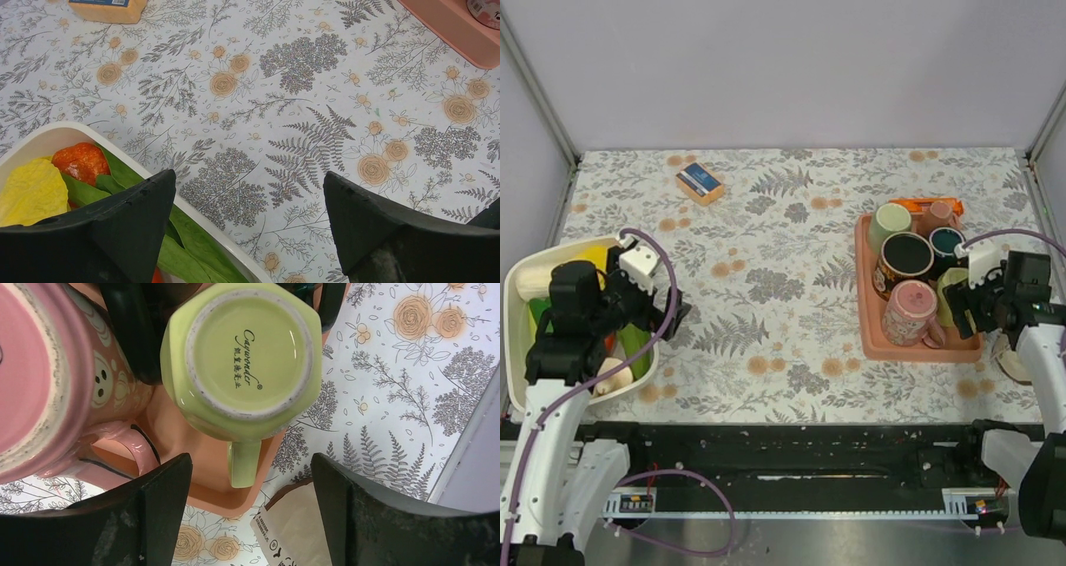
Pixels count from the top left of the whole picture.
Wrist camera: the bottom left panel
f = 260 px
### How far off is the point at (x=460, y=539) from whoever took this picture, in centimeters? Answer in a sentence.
Relative to the camera, the point at (x=460, y=539) sits at a depth of 4.7 centimeters.

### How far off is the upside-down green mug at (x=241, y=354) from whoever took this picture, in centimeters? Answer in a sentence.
Relative to the camera, the upside-down green mug at (x=241, y=354) sits at a depth of 9.4 centimeters.

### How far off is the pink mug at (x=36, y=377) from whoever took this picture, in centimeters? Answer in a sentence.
Relative to the camera, the pink mug at (x=36, y=377) sits at a depth of 8.3 centimeters.

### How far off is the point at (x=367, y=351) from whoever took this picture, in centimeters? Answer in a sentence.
Relative to the camera, the point at (x=367, y=351) sits at a depth of 23.6 centimeters.

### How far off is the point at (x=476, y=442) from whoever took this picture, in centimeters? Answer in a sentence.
Relative to the camera, the point at (x=476, y=442) sits at a depth of 27.7 centimeters.

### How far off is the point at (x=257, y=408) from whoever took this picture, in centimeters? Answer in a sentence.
Relative to the camera, the point at (x=257, y=408) sits at a depth of 9.7 centimeters.

